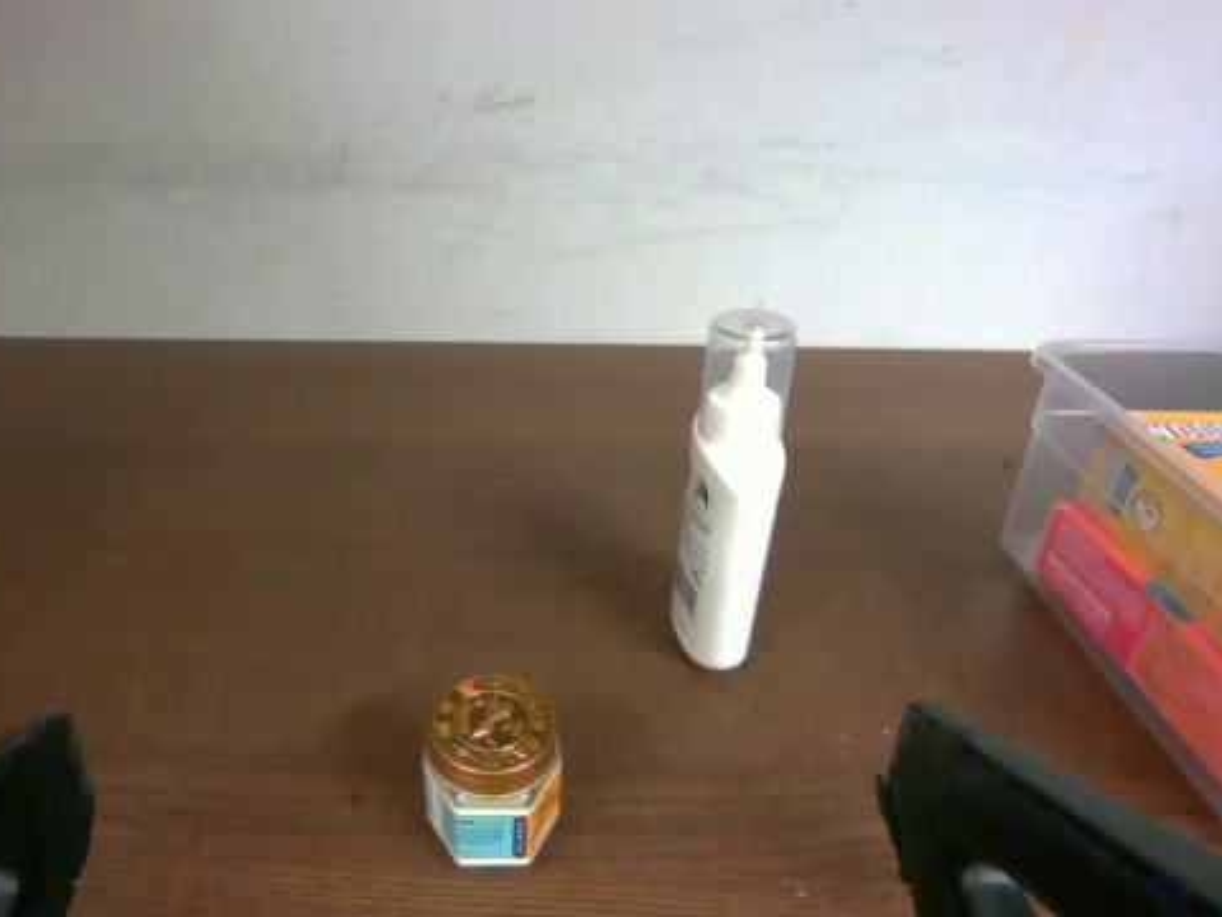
How wide must the gripper open to fit around the small gold-lidded jar (m)?
Best guess: 0.042 m.
Longest side of the small gold-lidded jar — how long (m)?
Looks like 0.059 m.
Would the white squeeze bottle go between two walls 0.019 m apart? Write 1 for yes and 0 for no.
0
Which is the more distant of the small gold-lidded jar and the white squeeze bottle?
The white squeeze bottle, by depth.
